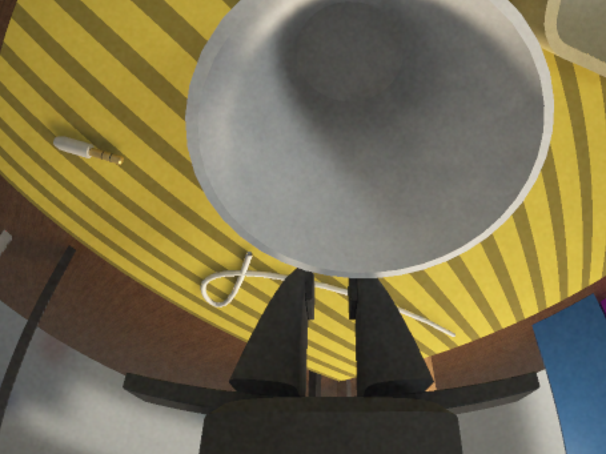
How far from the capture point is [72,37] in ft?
0.44

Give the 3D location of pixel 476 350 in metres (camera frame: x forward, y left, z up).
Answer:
(2.179, -1.433, -1.056)

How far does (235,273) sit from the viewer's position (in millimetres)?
280

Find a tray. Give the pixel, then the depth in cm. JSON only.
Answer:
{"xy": [584, 5], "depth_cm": 9.3}

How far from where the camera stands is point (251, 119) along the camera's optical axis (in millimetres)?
96

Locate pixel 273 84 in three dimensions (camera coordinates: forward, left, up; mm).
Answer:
(115, 12, 57)

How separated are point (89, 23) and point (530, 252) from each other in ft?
1.33

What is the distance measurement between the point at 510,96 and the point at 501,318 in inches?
15.02

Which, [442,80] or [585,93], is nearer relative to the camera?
[442,80]

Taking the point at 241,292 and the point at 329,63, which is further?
the point at 241,292

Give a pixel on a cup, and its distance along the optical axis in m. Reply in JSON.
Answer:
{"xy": [369, 112], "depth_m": 0.151}

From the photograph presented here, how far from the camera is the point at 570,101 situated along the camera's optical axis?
0.14 m

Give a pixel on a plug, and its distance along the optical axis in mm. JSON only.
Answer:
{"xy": [85, 149], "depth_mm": 185}

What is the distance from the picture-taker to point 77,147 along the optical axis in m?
0.18

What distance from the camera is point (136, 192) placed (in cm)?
22.4

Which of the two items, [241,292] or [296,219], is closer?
[296,219]

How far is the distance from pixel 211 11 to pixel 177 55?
3.3cm

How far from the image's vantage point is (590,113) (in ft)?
0.47

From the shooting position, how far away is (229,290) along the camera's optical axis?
0.31 meters

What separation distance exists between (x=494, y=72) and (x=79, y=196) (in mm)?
304
